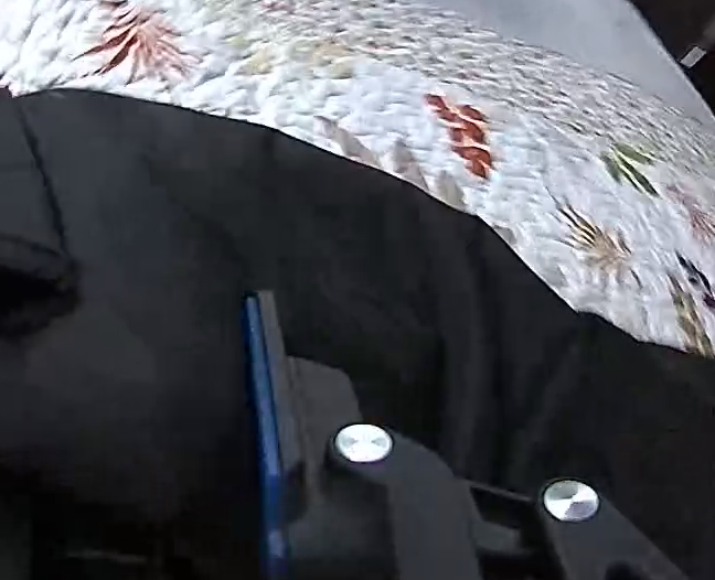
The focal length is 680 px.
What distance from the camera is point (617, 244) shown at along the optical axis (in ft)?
1.810

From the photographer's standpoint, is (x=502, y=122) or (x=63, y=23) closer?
(x=63, y=23)

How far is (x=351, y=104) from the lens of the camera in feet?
1.617

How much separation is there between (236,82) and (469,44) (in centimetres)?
34.4

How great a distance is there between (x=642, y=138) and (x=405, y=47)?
0.339m

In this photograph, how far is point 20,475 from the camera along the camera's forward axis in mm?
74

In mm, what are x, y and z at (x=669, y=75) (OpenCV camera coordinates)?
(557, -335, 1052)

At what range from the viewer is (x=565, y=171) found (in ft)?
1.956

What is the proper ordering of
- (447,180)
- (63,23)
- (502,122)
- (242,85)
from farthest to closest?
(502,122)
(447,180)
(242,85)
(63,23)

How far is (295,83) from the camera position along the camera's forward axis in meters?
0.469

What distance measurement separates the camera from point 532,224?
0.516m

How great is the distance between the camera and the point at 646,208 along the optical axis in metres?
0.628

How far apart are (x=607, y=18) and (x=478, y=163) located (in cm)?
72.7

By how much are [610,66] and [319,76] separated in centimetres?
56.8

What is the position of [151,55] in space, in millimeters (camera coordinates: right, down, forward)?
(-128, -147, 395)

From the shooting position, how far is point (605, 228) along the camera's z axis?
562 mm

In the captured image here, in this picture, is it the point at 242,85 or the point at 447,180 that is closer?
the point at 242,85

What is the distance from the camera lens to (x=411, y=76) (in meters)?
0.574

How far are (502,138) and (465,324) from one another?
0.337m

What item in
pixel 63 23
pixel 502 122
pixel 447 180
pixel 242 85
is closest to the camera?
pixel 63 23

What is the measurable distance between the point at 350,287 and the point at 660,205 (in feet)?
1.692

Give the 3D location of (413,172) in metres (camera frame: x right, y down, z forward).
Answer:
(0.041, -0.082, 0.481)
